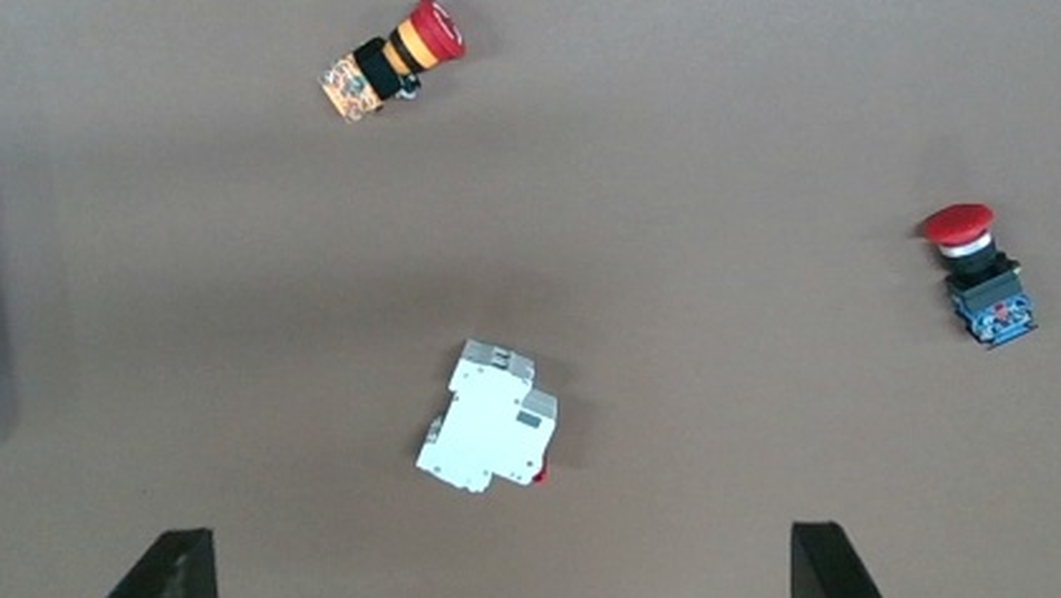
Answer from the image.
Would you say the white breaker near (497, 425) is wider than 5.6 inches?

No.

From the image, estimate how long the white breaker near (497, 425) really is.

~3 inches.

